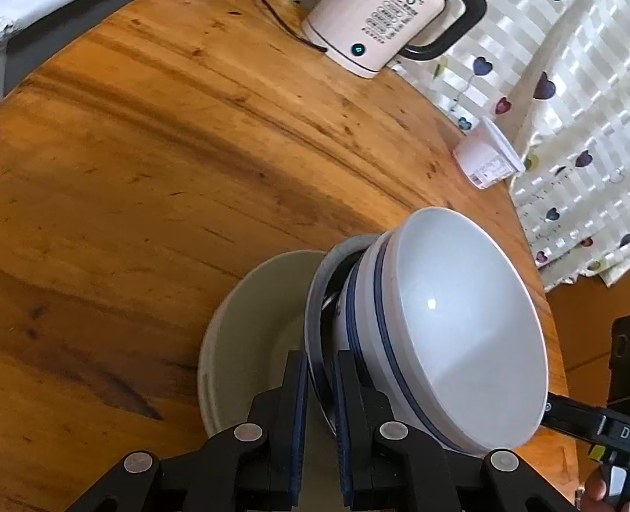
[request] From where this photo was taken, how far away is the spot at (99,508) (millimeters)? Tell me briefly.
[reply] Estimated at 48 millimeters.
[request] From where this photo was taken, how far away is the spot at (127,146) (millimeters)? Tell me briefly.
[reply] Estimated at 194 millimeters.
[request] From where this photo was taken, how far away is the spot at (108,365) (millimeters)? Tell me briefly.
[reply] Estimated at 136 millimeters.
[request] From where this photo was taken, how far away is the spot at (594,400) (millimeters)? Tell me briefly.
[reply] Estimated at 820 millimeters.
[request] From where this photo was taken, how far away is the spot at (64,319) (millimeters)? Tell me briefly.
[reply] Estimated at 132 millimeters.
